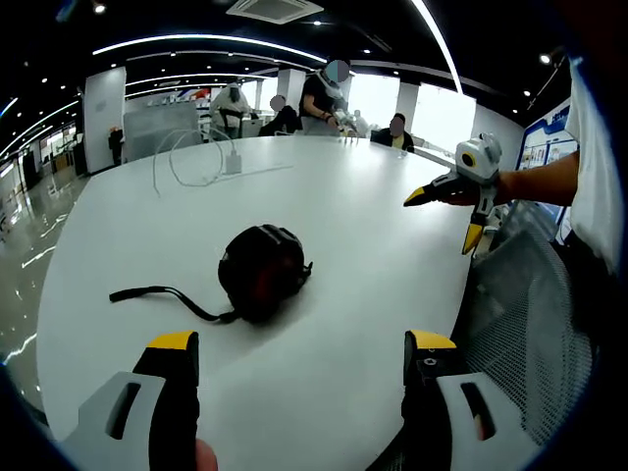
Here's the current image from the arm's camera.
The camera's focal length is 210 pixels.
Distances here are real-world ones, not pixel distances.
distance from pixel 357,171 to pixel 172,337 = 76.8 cm
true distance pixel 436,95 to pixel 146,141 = 564.6 cm
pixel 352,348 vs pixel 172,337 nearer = pixel 172,337
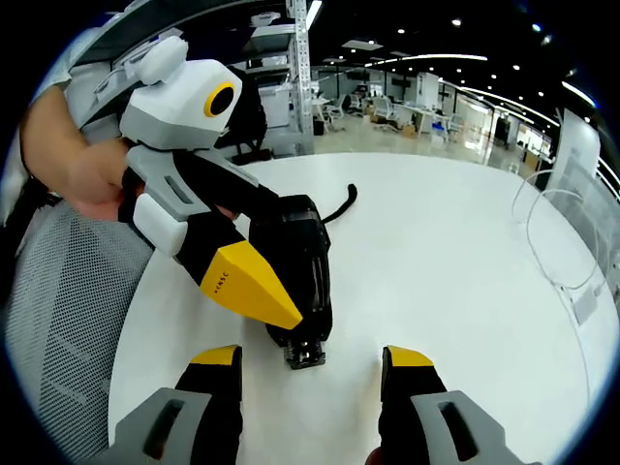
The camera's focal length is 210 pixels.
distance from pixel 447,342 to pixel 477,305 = 5.7 cm
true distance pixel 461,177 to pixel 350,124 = 443.9 cm
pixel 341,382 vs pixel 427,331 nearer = pixel 341,382
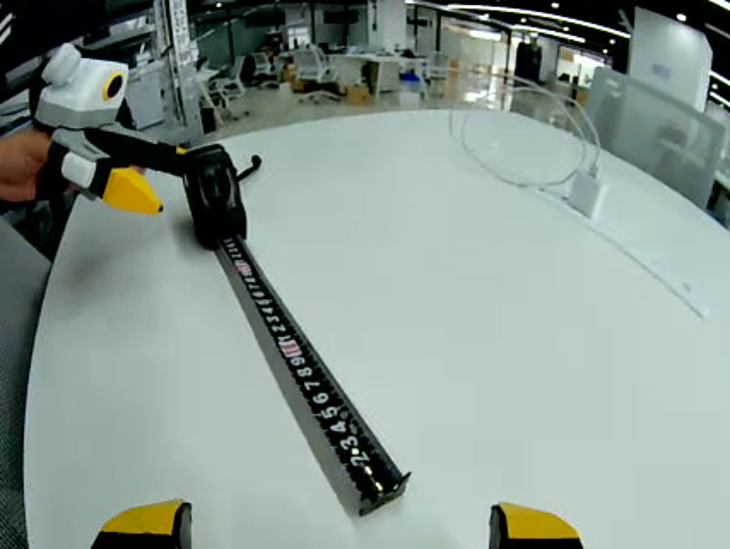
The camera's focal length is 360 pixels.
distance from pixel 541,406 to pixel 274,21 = 634.9 cm
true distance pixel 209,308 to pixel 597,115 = 124.0 cm
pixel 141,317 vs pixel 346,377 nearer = pixel 346,377
